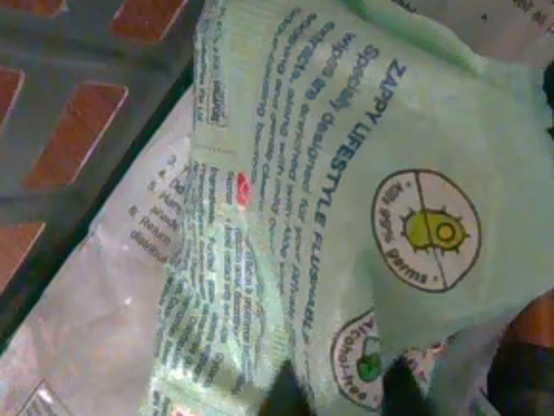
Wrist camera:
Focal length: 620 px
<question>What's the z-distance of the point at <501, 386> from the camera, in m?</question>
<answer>0.103</answer>
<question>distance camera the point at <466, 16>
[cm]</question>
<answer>9.9</answer>
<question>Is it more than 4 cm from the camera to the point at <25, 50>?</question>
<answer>Yes.</answer>
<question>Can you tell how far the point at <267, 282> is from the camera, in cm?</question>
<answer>9.3</answer>
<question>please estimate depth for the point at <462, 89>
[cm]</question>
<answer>7.9</answer>
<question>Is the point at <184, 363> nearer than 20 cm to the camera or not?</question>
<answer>Yes.</answer>
